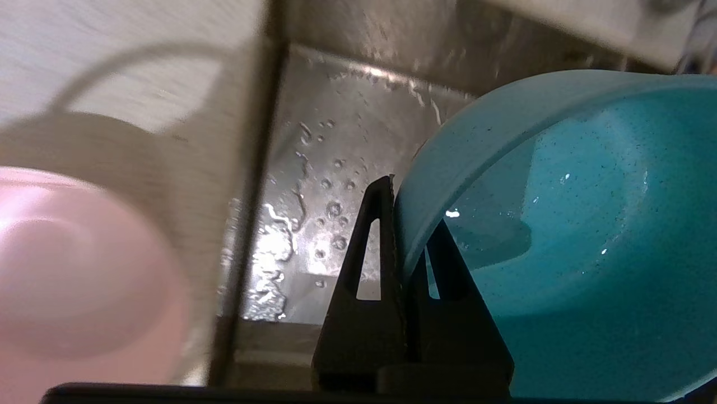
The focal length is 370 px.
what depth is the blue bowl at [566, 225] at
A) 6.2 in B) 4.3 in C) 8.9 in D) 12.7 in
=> A)
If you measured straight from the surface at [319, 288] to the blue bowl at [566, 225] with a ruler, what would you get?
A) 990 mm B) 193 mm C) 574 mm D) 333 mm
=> D)
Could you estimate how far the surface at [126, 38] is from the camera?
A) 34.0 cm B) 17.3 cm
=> B)
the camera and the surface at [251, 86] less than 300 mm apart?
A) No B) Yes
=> B)
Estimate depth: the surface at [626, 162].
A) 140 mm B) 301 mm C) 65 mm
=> A)
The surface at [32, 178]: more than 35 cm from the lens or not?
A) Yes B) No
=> B)
